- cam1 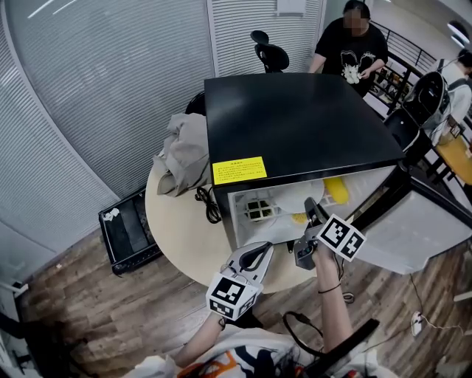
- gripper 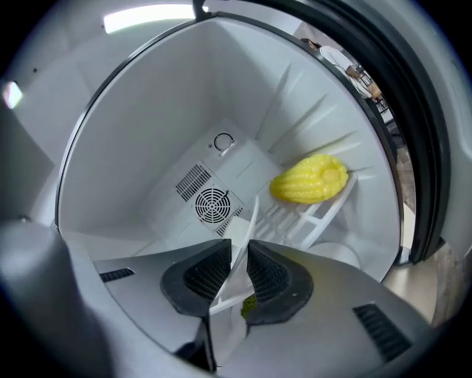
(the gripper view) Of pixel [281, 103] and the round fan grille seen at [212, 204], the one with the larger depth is the round fan grille seen at [212, 204].
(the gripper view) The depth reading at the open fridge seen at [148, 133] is 128 millimeters.
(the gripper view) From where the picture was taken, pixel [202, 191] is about 251 millimeters away.
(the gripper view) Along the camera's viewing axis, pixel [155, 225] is 247 millimeters out.
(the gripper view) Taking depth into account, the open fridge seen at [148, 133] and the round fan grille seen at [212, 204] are 183 millimeters apart.
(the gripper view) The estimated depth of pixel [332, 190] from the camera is 80 millimeters.
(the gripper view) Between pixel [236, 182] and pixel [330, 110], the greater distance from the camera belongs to pixel [236, 182].
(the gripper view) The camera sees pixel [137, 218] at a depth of 222 millimeters.
